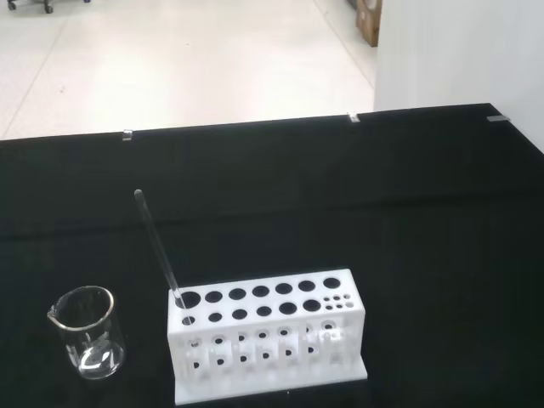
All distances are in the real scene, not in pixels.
How far does point column 207, row 107 sit from point column 410, row 352? Use a full sentence. Point column 410, row 352 and point column 207, row 107 are 2.467 metres apart.
Quick one: depth of point column 331, row 222? Use a full sentence. The z-distance from the camera to point column 331, row 222 is 0.878 metres.
distance from camera to point column 207, row 107? Use a full sentence. The estimated depth of point column 207, row 107 from the camera is 2.953 metres.
distance from point column 66, row 218 to point column 189, row 275? Use a full sentence. The straight-line distance between point column 66, row 218 and point column 189, row 275 is 0.267 metres.
Camera distance of point column 66, row 218? Use a full sentence. The range from the camera to point column 66, row 218 is 0.891 metres.
